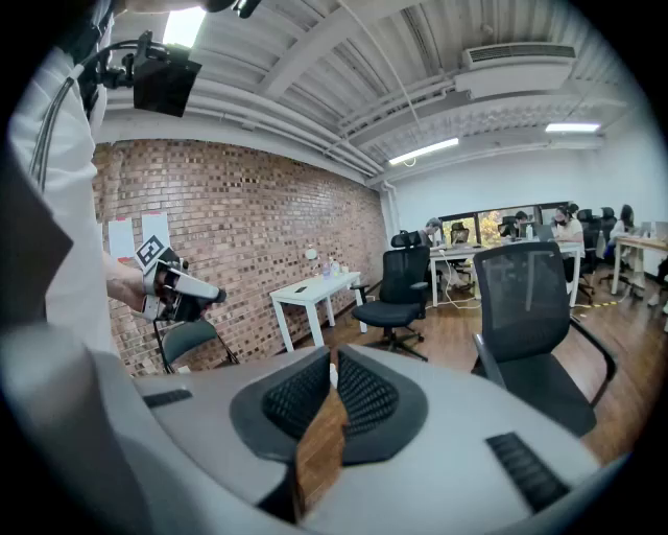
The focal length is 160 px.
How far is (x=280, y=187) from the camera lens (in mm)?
1722

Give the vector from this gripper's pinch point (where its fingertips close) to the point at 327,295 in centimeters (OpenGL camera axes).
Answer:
(-4.1, -19.9, -120.1)

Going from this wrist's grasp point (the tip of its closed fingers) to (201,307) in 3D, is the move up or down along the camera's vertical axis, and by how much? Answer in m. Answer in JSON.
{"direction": "down", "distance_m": 0.034}

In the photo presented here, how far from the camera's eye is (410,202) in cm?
361.0

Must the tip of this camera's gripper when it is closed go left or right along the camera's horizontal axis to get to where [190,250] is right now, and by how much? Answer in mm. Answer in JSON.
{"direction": "left", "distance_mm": 1158}

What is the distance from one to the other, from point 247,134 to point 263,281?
1.72m

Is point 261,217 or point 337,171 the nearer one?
point 261,217

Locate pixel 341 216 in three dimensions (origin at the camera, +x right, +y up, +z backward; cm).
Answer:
(15.4, 83.2, -261.8)

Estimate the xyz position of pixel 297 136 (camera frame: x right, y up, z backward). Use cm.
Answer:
(-45.9, 169.8, -169.8)

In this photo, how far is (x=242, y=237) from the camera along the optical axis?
137.7cm

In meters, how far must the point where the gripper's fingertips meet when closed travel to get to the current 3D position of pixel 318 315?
2.06

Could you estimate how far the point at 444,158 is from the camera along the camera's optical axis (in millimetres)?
2351

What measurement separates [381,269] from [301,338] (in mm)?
2575

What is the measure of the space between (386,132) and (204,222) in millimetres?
2649

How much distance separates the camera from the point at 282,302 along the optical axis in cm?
166.3

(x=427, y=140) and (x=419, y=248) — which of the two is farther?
(x=427, y=140)

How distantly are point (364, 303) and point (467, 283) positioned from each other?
6.536ft

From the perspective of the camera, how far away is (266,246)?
1.57 meters

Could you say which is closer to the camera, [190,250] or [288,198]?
[190,250]

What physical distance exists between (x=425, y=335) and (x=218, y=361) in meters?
2.04

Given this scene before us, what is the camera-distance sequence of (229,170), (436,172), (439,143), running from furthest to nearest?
(436,172) → (439,143) → (229,170)

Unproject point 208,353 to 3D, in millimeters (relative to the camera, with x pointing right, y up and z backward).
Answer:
(-1069, -759, -1028)

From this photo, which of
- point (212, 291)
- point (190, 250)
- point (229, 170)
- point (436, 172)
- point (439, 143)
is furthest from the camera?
point (436, 172)

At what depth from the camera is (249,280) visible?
55.57 inches

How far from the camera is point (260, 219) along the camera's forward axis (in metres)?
1.53

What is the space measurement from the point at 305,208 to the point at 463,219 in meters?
3.62

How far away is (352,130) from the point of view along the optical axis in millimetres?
2142
